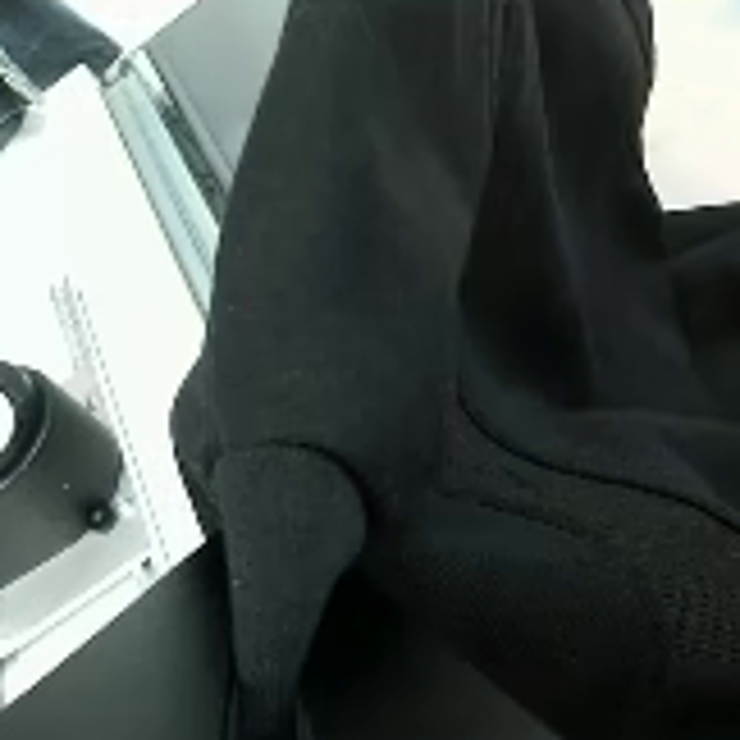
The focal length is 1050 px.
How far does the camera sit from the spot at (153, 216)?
85.6cm.
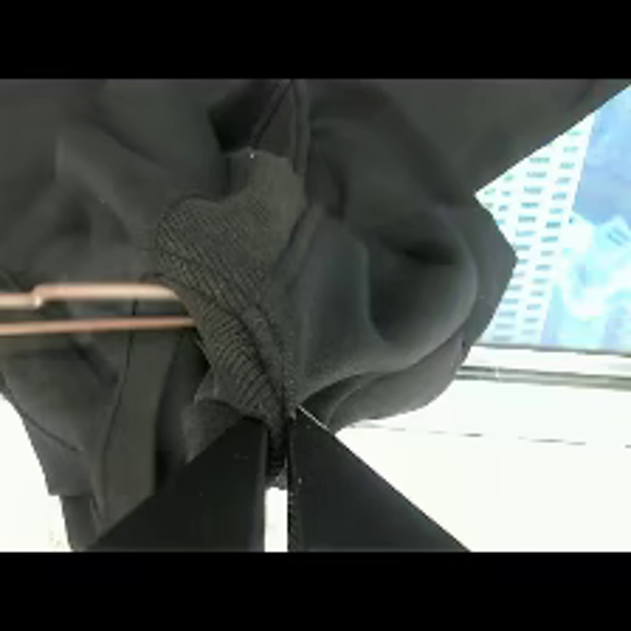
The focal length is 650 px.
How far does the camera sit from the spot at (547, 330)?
41.9cm.
